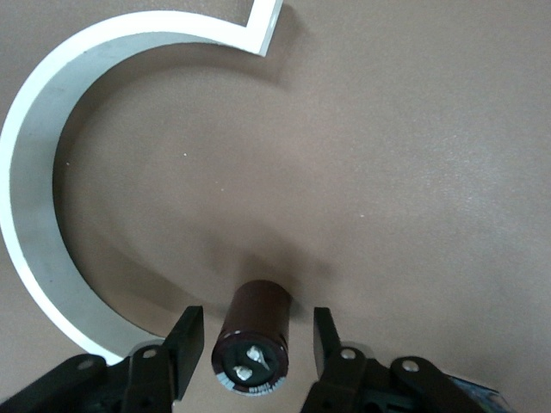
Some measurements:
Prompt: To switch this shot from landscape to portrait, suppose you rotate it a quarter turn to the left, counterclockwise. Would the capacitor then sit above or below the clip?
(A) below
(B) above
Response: B

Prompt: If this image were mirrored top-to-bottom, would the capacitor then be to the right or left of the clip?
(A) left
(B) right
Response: B

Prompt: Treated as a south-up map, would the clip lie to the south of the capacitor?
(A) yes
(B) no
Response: A

